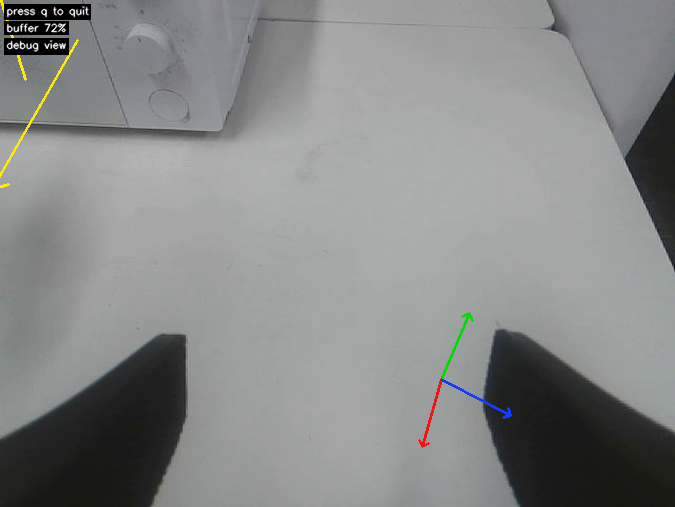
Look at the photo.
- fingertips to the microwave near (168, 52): 39.0 centimetres
